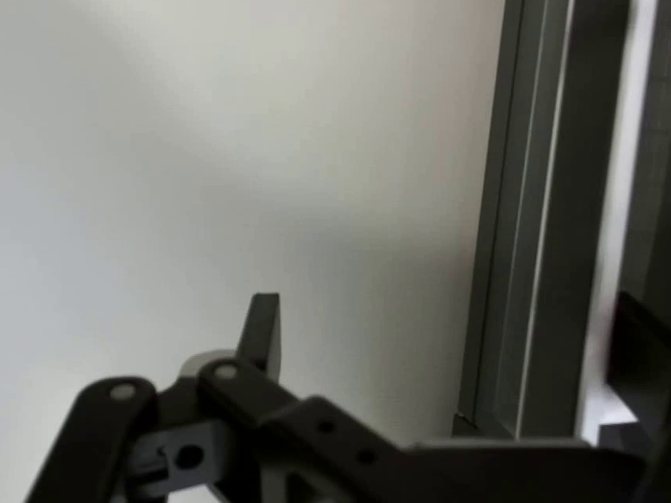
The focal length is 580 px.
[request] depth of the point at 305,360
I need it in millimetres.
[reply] Approx. 334 mm
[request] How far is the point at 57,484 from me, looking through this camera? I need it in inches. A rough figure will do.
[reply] Approx. 3 in
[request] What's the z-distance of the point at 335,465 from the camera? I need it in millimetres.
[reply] Approx. 83 mm
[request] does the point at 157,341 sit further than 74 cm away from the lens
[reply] No
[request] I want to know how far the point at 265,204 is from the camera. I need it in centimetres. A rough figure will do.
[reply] Approx. 32 cm
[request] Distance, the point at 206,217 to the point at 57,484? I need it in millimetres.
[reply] Approx. 235 mm
